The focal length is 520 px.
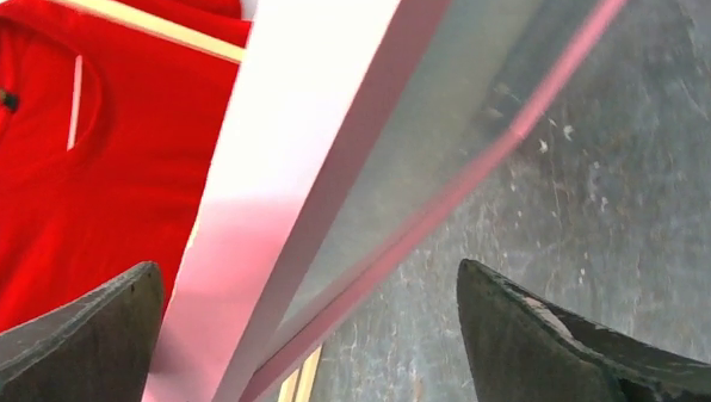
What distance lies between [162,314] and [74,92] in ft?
1.251

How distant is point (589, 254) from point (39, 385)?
43.8 cm

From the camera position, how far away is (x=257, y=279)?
0.355 feet

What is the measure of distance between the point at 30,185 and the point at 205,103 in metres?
0.206

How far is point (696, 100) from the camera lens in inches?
15.91

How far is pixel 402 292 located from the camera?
22.78 inches

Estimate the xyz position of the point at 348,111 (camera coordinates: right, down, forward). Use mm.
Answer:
(-1, -15, 89)

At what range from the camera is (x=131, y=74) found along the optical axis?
487 mm

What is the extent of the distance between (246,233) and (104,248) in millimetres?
349

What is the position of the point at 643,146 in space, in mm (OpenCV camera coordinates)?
(226, -43, 425)

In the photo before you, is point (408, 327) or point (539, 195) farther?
point (408, 327)

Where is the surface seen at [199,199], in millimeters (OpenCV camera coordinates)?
(-154, -1, 499)

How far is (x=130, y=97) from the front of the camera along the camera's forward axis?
0.479m

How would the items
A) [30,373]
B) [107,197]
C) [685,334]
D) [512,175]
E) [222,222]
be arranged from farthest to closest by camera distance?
[512,175], [107,197], [685,334], [222,222], [30,373]

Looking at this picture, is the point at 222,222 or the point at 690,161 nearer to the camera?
the point at 222,222

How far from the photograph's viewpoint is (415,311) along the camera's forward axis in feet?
1.841

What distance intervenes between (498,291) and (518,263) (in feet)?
1.266

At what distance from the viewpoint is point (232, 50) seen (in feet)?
1.671

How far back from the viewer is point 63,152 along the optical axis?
16.25 inches

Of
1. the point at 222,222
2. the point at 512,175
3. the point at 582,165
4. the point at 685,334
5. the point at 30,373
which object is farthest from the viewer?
the point at 512,175

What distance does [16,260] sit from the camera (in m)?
0.350

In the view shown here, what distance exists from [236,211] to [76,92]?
1.369 feet

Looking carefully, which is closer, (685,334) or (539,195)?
(685,334)
